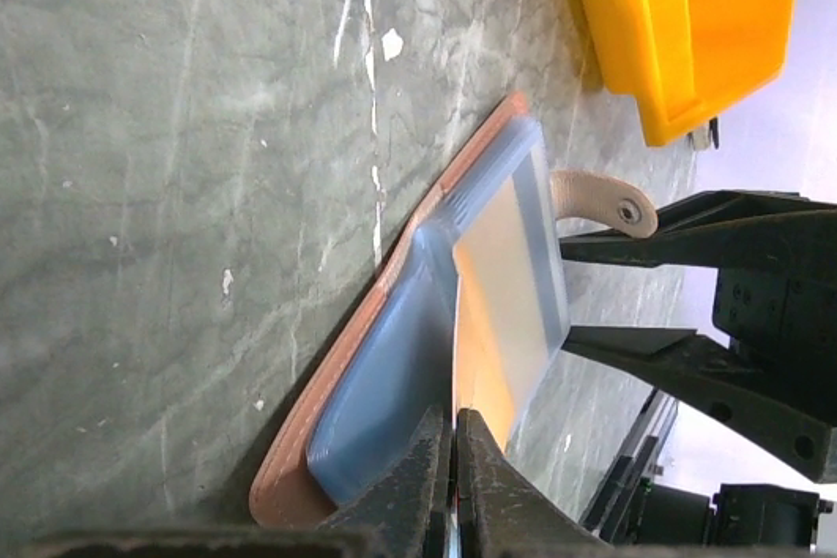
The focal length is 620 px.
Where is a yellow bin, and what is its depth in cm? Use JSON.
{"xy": [664, 37], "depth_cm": 23.9}
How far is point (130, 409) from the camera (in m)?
0.10
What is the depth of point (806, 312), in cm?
21.3
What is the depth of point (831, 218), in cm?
17.8
